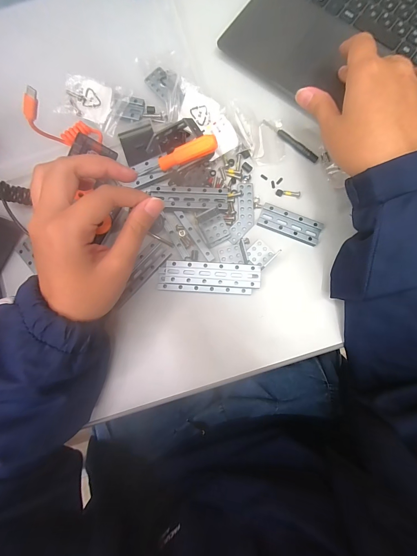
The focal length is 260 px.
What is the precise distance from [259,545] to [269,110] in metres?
0.40

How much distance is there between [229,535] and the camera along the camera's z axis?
0.21 meters

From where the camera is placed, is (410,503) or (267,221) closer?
(410,503)

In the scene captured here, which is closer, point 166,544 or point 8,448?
point 8,448

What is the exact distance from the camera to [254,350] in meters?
0.26

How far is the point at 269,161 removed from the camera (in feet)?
0.92

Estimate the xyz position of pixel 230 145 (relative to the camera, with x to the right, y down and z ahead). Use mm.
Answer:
(22, -133, 262)

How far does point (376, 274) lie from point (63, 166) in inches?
9.34

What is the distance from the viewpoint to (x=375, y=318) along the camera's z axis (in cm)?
22.3

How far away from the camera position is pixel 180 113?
27.3cm

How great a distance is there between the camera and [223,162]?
0.28 meters

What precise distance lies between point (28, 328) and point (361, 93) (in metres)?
0.30

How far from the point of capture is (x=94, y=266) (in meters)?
0.18

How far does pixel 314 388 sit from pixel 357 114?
358 mm

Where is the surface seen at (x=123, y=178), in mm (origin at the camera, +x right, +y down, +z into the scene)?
(-65, -76, 199)

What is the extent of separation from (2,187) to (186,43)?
0.25 m

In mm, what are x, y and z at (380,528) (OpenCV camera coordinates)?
(115, 168, 174)

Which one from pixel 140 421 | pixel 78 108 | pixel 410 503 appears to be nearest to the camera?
pixel 410 503

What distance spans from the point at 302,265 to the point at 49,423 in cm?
26.7

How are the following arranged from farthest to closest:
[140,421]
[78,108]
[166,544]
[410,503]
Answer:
[140,421], [78,108], [166,544], [410,503]

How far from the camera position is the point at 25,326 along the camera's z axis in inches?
7.58

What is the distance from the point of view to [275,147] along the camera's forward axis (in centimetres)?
28.1

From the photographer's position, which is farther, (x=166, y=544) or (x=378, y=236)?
(x=166, y=544)
